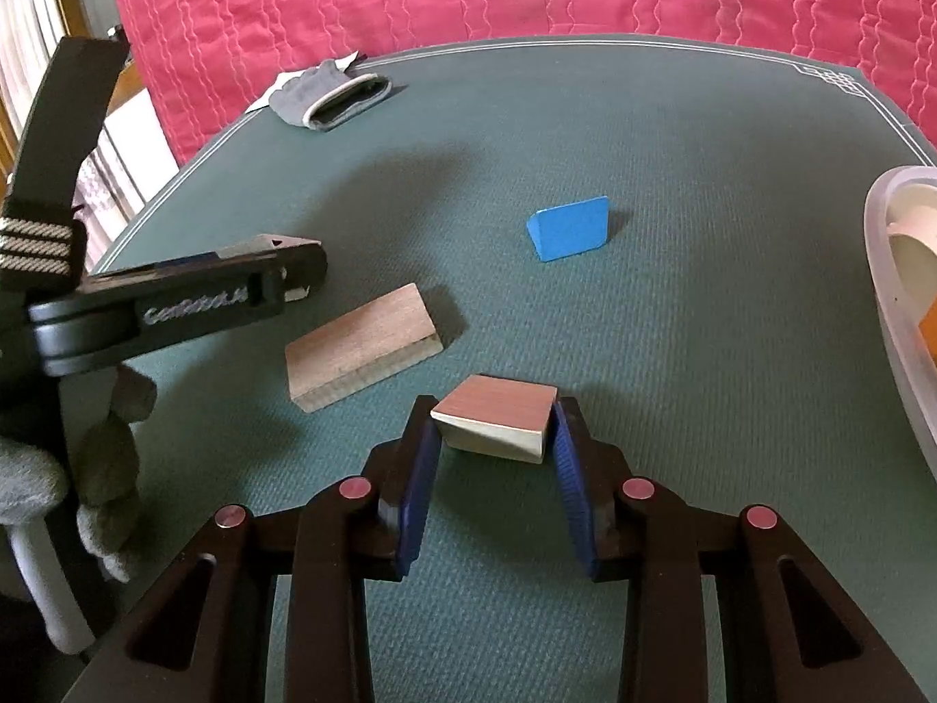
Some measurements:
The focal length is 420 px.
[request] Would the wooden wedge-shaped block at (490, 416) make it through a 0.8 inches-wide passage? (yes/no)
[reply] no
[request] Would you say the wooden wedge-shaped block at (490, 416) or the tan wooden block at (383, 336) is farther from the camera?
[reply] the tan wooden block
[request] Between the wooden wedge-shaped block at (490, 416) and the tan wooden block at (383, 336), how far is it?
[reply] around 5.5 centimeters
